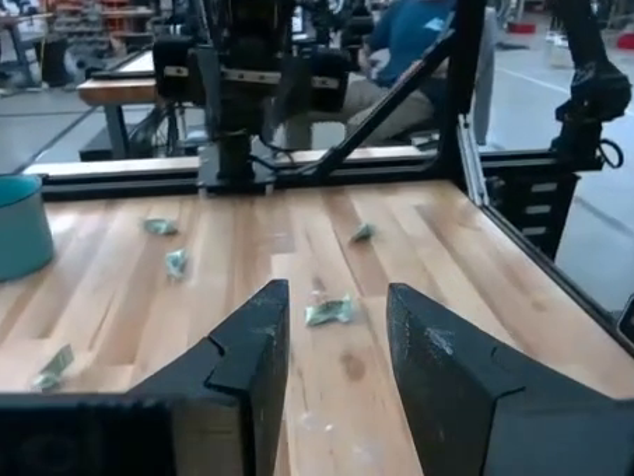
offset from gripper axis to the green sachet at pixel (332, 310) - 19 millimetres right, then 184 millimetres down
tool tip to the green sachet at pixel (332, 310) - 365 millimetres
